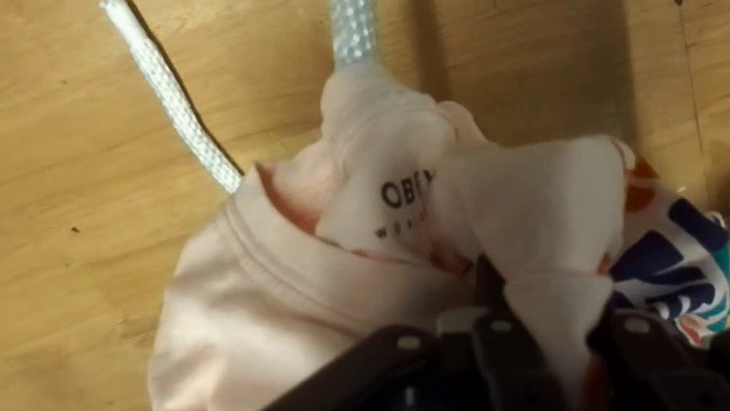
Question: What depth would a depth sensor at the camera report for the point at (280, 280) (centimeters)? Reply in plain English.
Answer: The point at (280, 280) lies at roughly 17.1 cm from the camera.

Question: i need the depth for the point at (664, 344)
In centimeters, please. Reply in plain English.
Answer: The camera sees the point at (664, 344) at a depth of 11.8 cm.

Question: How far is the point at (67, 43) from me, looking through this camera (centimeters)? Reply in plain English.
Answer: The point at (67, 43) appears at a camera distance of 37.0 cm.

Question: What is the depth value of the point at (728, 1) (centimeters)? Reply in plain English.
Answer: The range from the camera to the point at (728, 1) is 35.3 cm.

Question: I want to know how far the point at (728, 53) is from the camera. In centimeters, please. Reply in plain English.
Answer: The point at (728, 53) sits 36.7 cm from the camera.

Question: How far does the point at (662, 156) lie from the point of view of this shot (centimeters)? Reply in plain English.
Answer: The point at (662, 156) appears at a camera distance of 39.8 cm.

